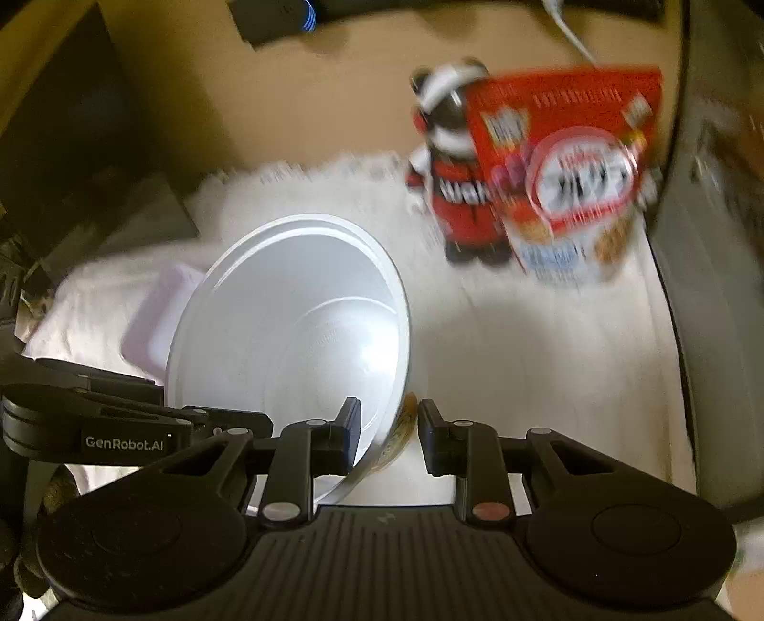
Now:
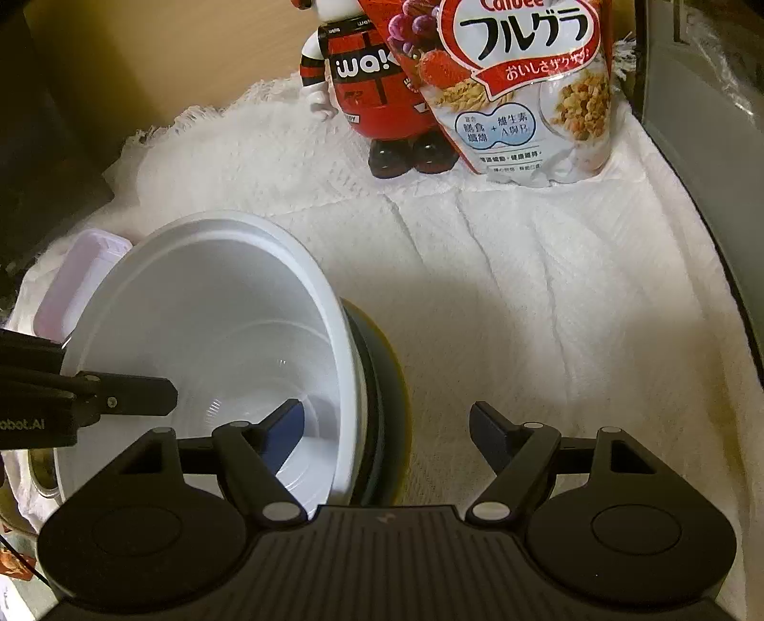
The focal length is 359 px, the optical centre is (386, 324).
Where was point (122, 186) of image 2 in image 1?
[204, 223]
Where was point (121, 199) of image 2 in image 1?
[204, 235]
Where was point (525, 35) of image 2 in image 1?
[584, 190]
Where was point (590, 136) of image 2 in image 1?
[611, 261]
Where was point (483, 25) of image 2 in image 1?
[557, 182]
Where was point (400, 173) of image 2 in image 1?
[471, 267]
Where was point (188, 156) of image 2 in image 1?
[278, 210]
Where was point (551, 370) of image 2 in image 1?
[568, 423]
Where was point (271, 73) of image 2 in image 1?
[362, 148]
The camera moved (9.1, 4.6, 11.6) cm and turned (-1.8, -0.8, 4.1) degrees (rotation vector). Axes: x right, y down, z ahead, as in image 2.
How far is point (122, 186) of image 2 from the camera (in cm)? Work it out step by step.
Same point in image 1: (204, 223)
Lens distortion: too large to triangulate
Estimated depth ≈ 39.0 cm
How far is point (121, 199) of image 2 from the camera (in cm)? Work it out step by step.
Same point in image 1: (204, 235)
Lens distortion: too large to triangulate
Estimated depth ≈ 39.4 cm
